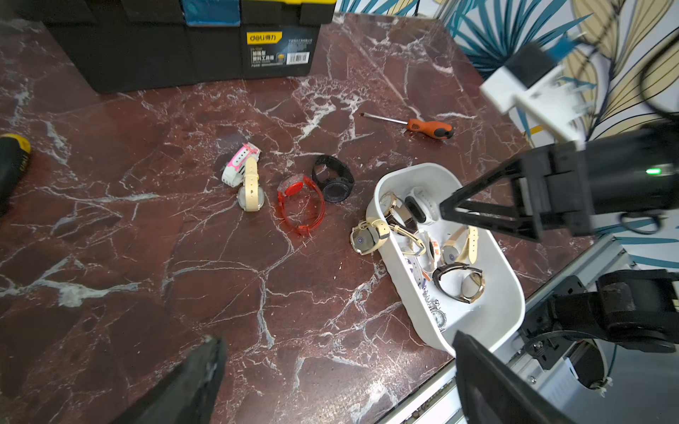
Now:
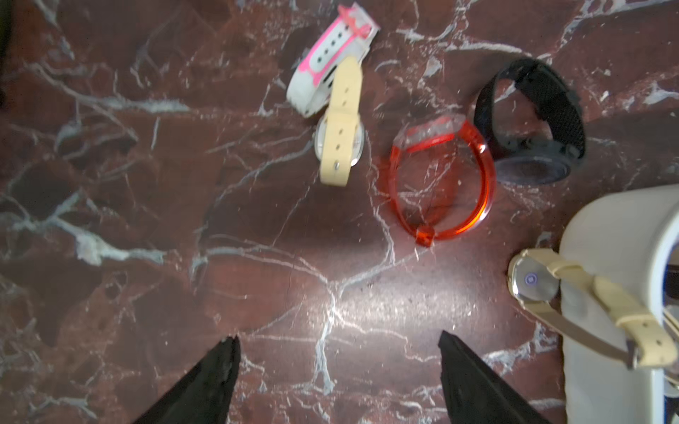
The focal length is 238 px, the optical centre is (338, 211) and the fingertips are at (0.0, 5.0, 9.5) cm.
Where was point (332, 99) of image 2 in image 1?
[245, 171]
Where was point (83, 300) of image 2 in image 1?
[58, 340]
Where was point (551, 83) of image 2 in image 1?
[336, 162]
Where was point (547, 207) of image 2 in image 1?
[357, 209]
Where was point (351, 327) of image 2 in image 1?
[278, 295]
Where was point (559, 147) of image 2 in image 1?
[340, 178]
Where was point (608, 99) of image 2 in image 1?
[363, 166]
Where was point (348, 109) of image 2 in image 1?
[253, 172]
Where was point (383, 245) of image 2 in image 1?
[285, 243]
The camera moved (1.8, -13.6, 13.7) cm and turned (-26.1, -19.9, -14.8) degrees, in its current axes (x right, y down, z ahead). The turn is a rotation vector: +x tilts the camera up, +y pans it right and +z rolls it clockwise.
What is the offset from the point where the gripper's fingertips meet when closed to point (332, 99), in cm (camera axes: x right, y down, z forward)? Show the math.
Match in image 1: (245, 171)
Lens distortion: small
With the camera's turn undone = (245, 171) rotated by (26.1, 19.9, 14.8) degrees = (353, 32)
Disparity in y = 32 - 99 = -67 px
Pixels from centre = 32 - 211 = -179 px
Depth = (focal length * move down - pixels from centre * move ahead) / disparity = (238 * (-13.6) - (-179) * 13.7) / (-67) = (-3236.8 - (-2452.3)) / (-67) = -784.5 / (-67) = 11.7 cm
Right of the camera: about -0.3 cm
Down from the camera: about -5.2 cm
Offset = (right, down, depth) - fingertips = (-0.3, -5.2, 11.7) - (0.0, 5.0, 9.5) = (-0.3, -10.2, 2.2) cm
Between the fingers? no
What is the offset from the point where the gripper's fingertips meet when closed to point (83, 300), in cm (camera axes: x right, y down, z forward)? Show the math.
Match in image 1: (58, 340)
Lens distortion: small
With the camera's turn undone = (58, 340) rotated by (26.1, 19.9, 14.8) degrees = (207, 163)
Disparity in y = 163 - 300 = -137 px
Pixels from centre = 163 - 211 = -48 px
Depth = (focal length * move down - pixels from centre * move ahead) / disparity = (238 * (-13.6) - (-48) * 13.7) / (-137) = (-3236.8 - (-657.6)) / (-137) = -2579.2 / (-137) = 18.8 cm
Right of the camera: about -20.3 cm
Down from the camera: about 6.6 cm
Offset = (right, down, depth) - fingertips = (-20.3, 6.6, 18.8) - (0.0, 5.0, 9.5) = (-20.3, 1.6, 9.3) cm
Between the fingers? no
